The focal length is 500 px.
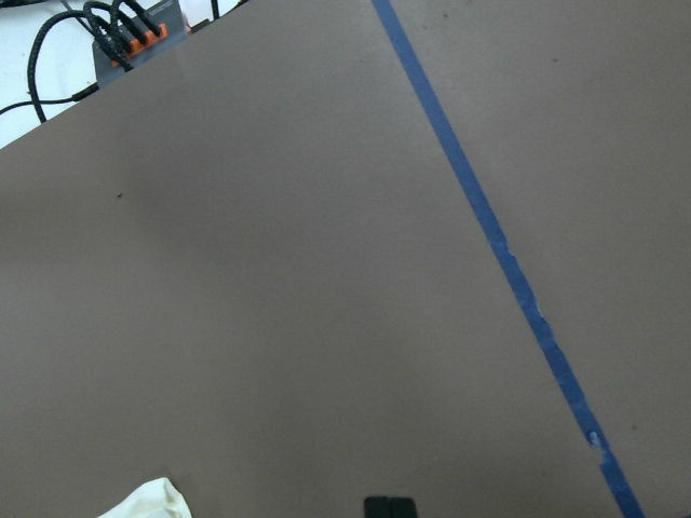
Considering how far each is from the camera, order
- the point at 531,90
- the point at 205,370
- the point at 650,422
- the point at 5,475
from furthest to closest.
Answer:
the point at 5,475
the point at 205,370
the point at 531,90
the point at 650,422

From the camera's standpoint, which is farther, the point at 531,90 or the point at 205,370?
the point at 205,370

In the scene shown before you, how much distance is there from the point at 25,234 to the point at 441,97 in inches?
12.15

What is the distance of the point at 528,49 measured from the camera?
0.30m

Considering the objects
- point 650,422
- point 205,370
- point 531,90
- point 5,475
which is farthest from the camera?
point 5,475

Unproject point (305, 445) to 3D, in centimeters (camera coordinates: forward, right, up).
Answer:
(30.9, -2.6, -11.6)

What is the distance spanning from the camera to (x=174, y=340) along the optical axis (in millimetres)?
333

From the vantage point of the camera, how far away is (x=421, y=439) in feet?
0.97

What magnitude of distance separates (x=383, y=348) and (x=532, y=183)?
5.21 inches

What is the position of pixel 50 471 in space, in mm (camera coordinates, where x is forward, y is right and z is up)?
(342, -204, -147)

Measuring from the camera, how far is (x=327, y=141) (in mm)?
324

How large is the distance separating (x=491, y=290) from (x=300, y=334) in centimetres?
12.0

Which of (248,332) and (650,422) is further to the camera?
(248,332)

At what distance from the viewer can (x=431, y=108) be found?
1.023 ft

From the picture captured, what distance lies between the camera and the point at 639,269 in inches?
11.03

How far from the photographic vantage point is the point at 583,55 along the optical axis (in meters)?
0.30

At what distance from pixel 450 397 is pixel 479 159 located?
14.4 cm

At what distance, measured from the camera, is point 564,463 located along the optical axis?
0.917 feet

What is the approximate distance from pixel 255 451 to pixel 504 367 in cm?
16.3

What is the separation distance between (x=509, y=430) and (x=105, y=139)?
1.083 ft

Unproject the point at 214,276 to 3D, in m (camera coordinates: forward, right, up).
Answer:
(0.331, -0.088, -0.013)

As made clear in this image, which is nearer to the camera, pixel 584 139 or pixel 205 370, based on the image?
pixel 584 139

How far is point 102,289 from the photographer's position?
34.7 cm
